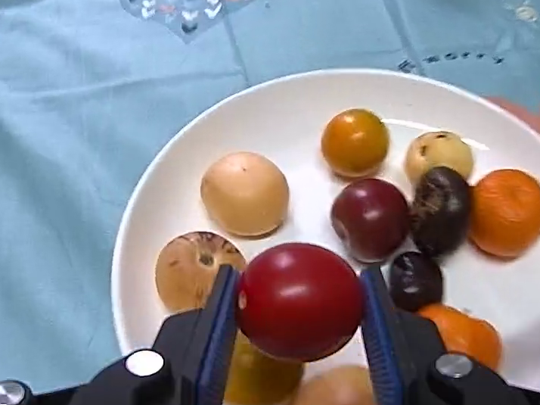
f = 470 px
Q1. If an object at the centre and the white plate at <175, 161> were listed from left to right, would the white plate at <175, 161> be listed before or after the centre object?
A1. before

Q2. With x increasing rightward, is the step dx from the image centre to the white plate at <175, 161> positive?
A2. no

